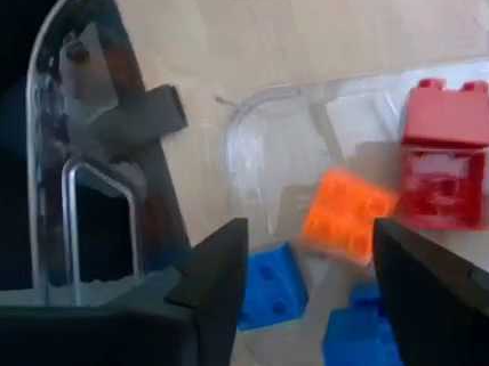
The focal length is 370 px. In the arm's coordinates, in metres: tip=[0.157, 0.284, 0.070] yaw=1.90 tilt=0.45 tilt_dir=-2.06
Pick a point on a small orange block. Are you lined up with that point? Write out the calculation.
Small orange block: pixel (353, 203)
Spot straight below the gripper: (337, 206)
Offset right in the image ~ 0.006 m
Offset up in the image ~ 0.002 m
Image right, in the arm's axes = (cos(yaw), sin(yaw)) = (cos(1.90), sin(1.90)) = (-0.323, 0.946)
Image up, in the arm's axes = (-sin(yaw), cos(yaw)) = (-0.946, -0.323)
Move = offset right * image right + offset up * image up = 0.006 * (-0.323, 0.946) + 0.002 * (-0.946, -0.323) = (-0.004, 0.005) m
New position = tip + move = (0.157, 0.284) + (-0.004, 0.005) = (0.153, 0.289) m
Length of the move = sqrt((-0.004)**2 + 0.005**2) = 0.006 m
Lined up (within 0.02 m)? 0.006 < 0.02, so yes
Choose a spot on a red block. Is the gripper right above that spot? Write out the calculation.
Red block: pixel (454, 115)
Spot straight below the gripper: (337, 206)
Offset right in the image ~ 0.043 m
Offset up in the image ~ 0.037 m
Image right, in the arm's axes = (cos(yaw), sin(yaw)) = (cos(1.90), sin(1.90)) = (-0.323, 0.946)
Image up, in the arm's axes = (-sin(yaw), cos(yaw)) = (-0.946, -0.323)
Move = offset right * image right + offset up * image up = 0.043 * (-0.323, 0.946) + 0.037 * (-0.946, -0.323) = (-0.049, 0.029) m
New position = tip + move = (0.157, 0.284) + (-0.049, 0.029) = (0.108, 0.313) m
Length of the move = sqrt((-0.049)**2 + 0.029**2) = 0.057 m
Lined up (within 0.02 m)? 0.057 >= 0.02, so no
